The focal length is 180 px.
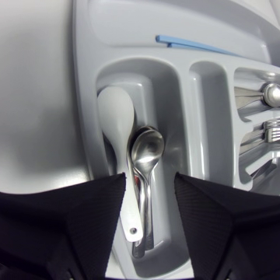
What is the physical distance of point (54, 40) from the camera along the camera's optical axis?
0.359 feet

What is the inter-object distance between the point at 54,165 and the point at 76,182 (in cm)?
2.2

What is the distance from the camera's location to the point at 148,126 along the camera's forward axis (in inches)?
5.31

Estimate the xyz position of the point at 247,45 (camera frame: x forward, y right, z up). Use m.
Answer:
(0.217, 0.173, 0.152)

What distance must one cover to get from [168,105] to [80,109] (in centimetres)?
6.5

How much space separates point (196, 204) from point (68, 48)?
0.135 m

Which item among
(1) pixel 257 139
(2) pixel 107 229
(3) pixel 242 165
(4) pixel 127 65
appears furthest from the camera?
(1) pixel 257 139

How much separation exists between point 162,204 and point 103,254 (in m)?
0.089

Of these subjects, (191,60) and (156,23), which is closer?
(191,60)

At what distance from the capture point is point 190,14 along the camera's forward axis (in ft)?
0.520

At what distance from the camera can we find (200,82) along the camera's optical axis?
15.1 cm

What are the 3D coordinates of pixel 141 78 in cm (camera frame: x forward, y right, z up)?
(13.3, 0.1, 4.8)

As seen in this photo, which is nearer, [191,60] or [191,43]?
[191,60]

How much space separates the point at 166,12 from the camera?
0.147 m

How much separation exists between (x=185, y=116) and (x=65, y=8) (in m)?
0.134

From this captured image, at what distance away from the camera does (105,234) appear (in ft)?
0.271

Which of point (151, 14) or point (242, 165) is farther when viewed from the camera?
point (242, 165)

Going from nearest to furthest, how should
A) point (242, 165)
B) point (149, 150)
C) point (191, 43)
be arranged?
point (149, 150)
point (191, 43)
point (242, 165)

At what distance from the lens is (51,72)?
113mm

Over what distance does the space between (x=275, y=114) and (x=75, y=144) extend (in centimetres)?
27.5

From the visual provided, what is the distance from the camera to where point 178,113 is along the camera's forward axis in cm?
12.3

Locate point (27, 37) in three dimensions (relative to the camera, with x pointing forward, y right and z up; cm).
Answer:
(9.9, -8.9, 7.7)

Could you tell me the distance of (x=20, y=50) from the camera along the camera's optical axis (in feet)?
0.322
